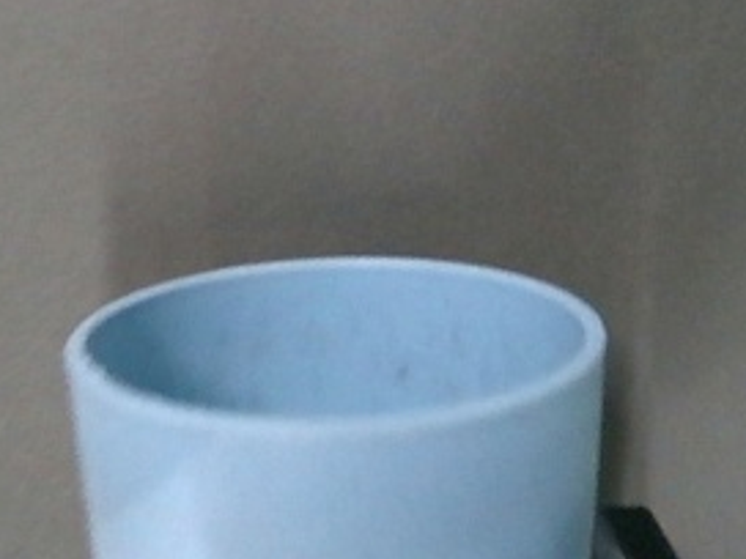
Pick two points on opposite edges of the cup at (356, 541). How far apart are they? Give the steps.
Physical size ≈ 6.8 cm
Edge pixels: (91, 541), (591, 541)
Size in the image = 591 - 91 = 500 px
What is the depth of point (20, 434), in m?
0.197
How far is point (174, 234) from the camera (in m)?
0.193
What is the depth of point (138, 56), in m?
0.193
